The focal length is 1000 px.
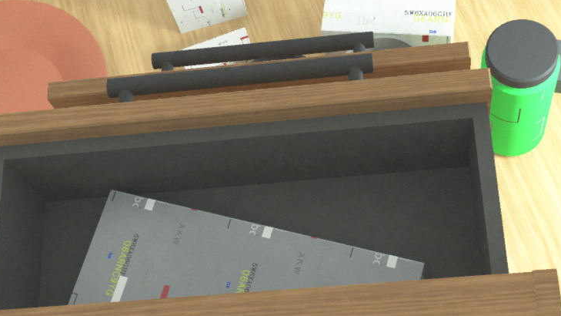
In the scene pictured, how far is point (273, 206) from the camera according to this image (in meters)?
0.56

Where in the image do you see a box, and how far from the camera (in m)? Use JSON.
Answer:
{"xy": [391, 6], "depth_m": 0.962}

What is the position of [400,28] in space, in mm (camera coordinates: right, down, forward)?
(114, -123, 951)

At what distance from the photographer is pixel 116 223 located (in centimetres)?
55.2

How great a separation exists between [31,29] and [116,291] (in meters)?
0.62

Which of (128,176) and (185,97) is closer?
(185,97)

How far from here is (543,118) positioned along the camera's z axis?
2.962 ft

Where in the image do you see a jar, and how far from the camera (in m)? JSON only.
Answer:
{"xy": [520, 84], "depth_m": 0.828}

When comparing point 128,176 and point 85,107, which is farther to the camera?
point 128,176

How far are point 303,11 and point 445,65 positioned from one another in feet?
1.54

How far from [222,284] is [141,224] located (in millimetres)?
58

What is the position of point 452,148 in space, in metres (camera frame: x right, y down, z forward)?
(0.091, -0.005, 0.533)

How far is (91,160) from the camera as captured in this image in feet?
1.75

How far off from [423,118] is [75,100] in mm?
241

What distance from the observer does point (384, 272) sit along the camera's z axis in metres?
0.52

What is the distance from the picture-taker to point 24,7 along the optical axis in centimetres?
108.9

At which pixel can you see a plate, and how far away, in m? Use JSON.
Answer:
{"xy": [2, 79], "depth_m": 1.074}

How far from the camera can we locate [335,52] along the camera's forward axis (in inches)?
39.36

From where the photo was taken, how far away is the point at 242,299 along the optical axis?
1.479 ft
